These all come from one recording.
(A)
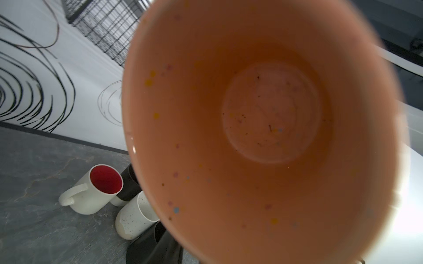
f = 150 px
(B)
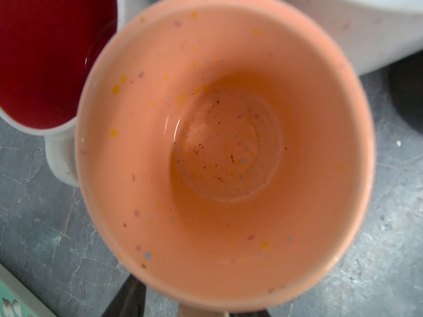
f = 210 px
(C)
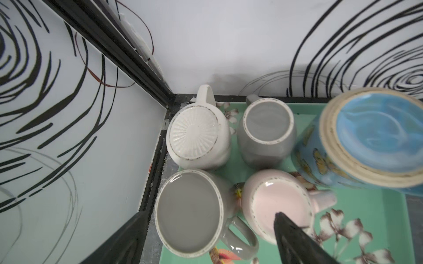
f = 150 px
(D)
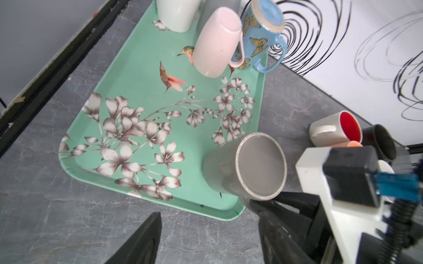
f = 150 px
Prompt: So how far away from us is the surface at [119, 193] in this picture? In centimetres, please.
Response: around 22.6cm

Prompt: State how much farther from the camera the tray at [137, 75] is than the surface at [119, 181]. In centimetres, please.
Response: around 5.4cm

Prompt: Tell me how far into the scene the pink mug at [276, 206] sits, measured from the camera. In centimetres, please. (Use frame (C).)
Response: around 13.5cm

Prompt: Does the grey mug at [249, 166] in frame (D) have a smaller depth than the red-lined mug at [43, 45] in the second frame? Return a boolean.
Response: false

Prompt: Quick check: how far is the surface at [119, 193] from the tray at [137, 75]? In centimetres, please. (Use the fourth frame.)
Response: around 19.6cm

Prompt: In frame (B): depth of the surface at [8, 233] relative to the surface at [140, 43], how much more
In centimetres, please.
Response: around 13.1cm

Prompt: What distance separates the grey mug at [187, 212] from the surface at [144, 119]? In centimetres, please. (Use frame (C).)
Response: around 24.6cm

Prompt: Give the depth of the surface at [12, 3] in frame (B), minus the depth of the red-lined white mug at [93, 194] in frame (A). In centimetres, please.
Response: -23.7cm

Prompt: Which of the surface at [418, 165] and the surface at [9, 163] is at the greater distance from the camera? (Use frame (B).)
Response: the surface at [9, 163]

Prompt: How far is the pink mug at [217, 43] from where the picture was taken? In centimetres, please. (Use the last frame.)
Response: around 26.6cm

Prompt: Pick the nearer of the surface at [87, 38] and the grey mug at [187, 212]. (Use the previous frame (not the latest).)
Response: the grey mug at [187, 212]

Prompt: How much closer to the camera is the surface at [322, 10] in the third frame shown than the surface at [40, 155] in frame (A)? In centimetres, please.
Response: 18.4cm

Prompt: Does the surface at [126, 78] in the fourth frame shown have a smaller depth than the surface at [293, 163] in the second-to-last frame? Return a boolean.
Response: false

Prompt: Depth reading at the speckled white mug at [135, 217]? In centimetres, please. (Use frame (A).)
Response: around 36.9cm

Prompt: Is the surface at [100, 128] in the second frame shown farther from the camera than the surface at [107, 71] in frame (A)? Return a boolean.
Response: false

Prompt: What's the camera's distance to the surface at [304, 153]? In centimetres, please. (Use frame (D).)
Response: around 13.6cm

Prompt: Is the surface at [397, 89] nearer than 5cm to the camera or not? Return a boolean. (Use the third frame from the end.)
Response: false

